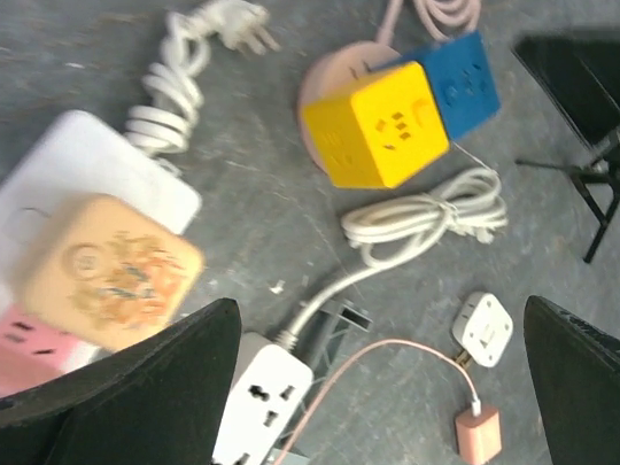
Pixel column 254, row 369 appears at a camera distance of 31.8cm.
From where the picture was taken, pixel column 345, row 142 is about 30.1cm away.
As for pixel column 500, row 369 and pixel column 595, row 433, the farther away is pixel column 500, row 369.
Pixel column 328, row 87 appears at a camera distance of 33.5cm.
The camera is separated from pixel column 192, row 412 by 11.5cm.
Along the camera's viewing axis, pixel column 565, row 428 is 10.4cm out.
